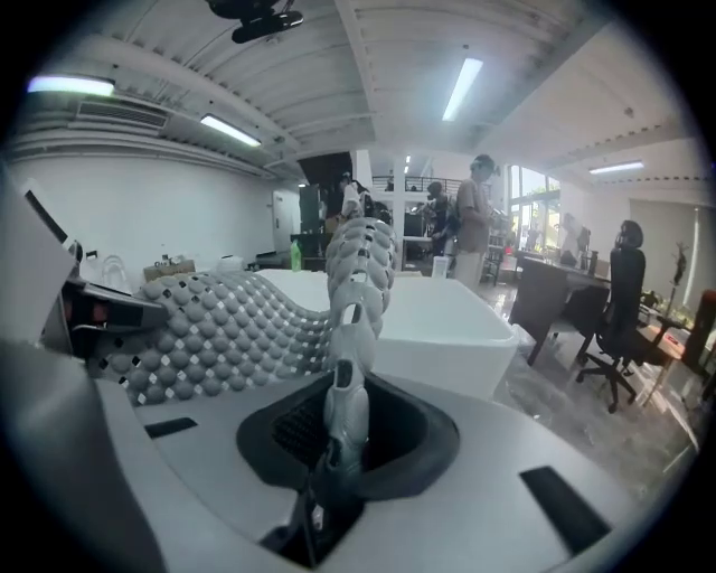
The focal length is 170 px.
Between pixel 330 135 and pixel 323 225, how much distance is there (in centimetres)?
179.5

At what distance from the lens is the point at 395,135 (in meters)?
2.43

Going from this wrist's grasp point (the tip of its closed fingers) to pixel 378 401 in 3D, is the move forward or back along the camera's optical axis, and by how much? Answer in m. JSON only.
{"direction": "back", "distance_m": 0.029}

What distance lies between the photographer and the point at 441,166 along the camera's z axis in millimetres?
2813

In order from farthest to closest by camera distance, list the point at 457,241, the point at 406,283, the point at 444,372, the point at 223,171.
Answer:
1. the point at 223,171
2. the point at 457,241
3. the point at 406,283
4. the point at 444,372

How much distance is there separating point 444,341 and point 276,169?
4522 millimetres

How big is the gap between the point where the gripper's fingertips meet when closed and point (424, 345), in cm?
37.4

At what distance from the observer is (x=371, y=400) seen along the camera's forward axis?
0.265ft

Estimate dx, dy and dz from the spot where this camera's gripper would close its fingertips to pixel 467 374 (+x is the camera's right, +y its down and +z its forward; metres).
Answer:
(0.330, 0.197, 0.302)

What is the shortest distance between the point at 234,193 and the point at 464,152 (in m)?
4.63

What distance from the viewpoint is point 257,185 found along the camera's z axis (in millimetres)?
3314

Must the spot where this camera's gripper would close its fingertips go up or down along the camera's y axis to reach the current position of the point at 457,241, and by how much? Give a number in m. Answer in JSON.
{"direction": "up", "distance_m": 0.482}

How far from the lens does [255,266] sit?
327.6cm

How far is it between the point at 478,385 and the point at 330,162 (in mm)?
4166

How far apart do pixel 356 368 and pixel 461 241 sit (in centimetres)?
160.3

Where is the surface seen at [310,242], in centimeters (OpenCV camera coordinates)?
(-89.0, -90.4, 318.6)

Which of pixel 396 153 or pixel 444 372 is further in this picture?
pixel 396 153

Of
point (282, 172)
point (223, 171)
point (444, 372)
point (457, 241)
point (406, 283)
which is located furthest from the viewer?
point (282, 172)

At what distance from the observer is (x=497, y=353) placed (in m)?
0.37

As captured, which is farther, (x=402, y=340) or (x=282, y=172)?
(x=282, y=172)

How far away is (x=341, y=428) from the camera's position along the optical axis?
73 mm

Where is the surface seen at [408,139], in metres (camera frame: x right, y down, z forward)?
(0.973, -2.738, 2.430)

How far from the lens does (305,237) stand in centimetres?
315.0

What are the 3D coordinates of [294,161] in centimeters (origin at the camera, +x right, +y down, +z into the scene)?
(-132.6, -275.5, 304.9)

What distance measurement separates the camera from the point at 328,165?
317.0 centimetres

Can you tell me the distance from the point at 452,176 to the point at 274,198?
168.10 inches
